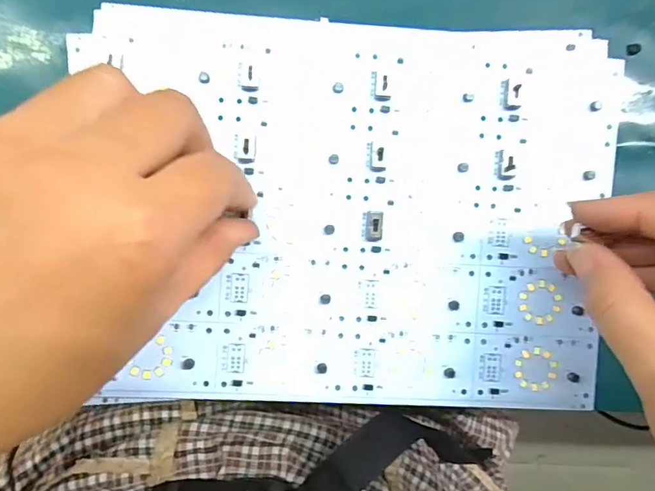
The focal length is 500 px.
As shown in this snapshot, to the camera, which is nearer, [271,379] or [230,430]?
[271,379]

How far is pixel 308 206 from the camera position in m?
0.227

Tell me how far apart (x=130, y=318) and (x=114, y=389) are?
95 mm

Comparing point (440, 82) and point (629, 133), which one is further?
point (629, 133)

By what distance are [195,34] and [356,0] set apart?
126 mm

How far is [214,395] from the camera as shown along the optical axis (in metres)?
0.226

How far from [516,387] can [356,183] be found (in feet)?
0.403

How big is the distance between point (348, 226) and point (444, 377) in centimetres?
8.4

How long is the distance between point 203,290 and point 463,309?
121 millimetres

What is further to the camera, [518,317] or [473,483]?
[473,483]

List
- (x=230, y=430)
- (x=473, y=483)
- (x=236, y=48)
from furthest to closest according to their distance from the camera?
(x=473, y=483)
(x=230, y=430)
(x=236, y=48)

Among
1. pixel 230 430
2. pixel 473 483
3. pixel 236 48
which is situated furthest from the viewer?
pixel 473 483

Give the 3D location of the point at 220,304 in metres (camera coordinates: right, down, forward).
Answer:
(-0.049, 0.027, 0.225)

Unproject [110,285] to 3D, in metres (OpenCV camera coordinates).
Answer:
(-0.058, 0.011, 0.132)

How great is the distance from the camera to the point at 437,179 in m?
0.230

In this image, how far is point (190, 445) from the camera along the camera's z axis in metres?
0.293

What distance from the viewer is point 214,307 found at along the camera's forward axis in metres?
0.224

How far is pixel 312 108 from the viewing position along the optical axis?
22.4 cm

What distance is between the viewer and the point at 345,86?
0.734 feet

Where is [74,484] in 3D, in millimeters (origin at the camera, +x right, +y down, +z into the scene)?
(-140, 132, 273)

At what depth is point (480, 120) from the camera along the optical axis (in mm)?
229

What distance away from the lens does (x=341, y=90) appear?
0.733ft

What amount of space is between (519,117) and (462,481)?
11.53 inches
